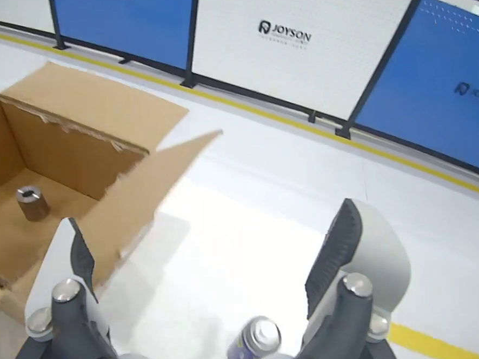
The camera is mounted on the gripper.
Suppose the image is mirrored so that its top and bottom trade places. Is the metal cylinder @ <33, 202> then on the right or left side?
a: left
b: right
=> a
In a per-half count of items, which half's total, right or left, does the metal cylinder @ <33, 202> not add to?
a: right
b: left
=> a
